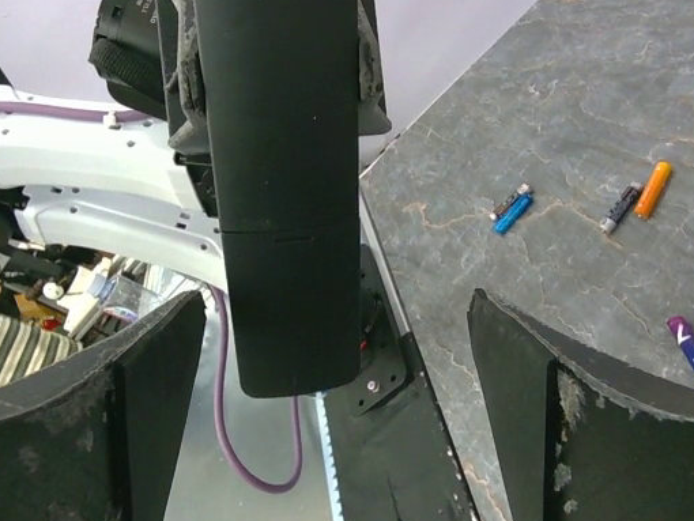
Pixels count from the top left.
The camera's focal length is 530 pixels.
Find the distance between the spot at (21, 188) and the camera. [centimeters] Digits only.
41.3
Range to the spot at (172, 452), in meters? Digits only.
0.121
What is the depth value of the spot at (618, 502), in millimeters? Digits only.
73
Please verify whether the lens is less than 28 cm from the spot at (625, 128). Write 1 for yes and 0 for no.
0
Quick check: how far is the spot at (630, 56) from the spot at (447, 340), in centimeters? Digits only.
29.9
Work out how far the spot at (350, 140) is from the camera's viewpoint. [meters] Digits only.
0.133
